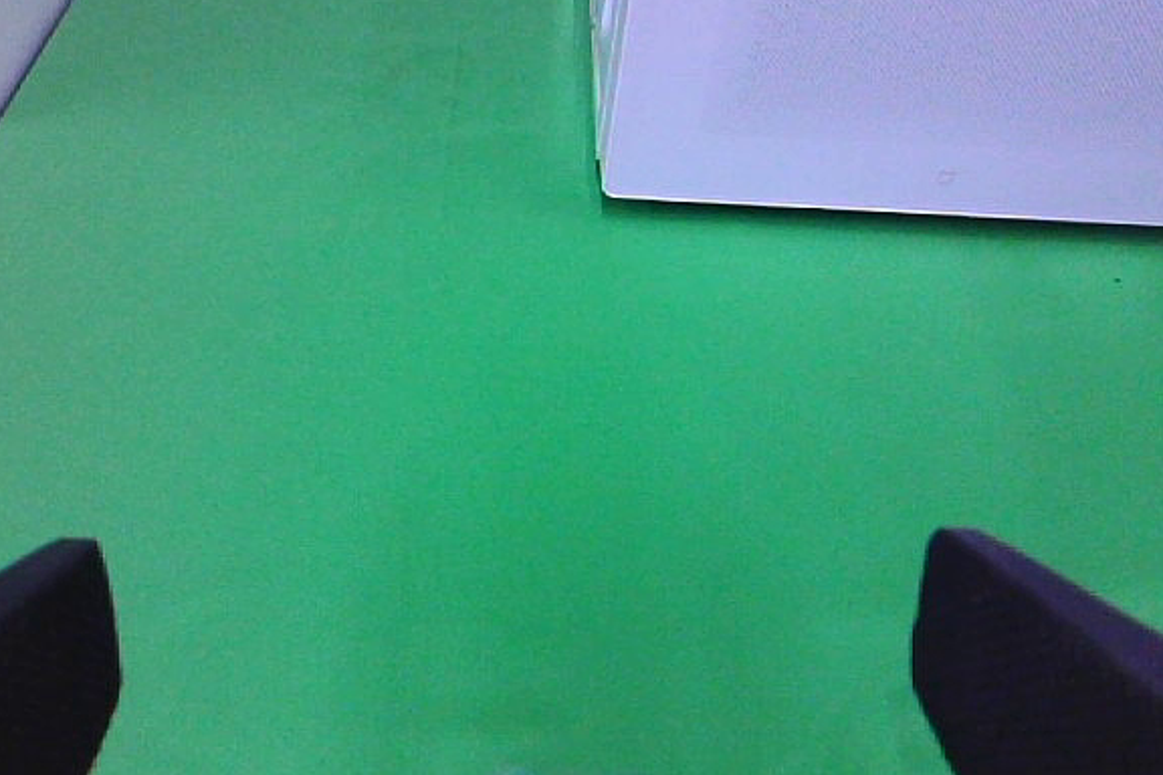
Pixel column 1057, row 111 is 7.9 cm above the tabletop.
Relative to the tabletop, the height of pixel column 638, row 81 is 9.2 cm.
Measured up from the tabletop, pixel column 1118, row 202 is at 2.3 cm.
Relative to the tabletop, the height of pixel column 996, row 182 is 3.5 cm.
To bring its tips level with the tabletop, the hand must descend 25.1 cm.
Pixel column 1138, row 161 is 5.1 cm above the tabletop.
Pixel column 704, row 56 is 10.7 cm above the tabletop.
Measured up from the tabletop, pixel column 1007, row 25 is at 12.5 cm.
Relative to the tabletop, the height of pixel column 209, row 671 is 0.0 cm.
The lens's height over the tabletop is 36.2 cm.
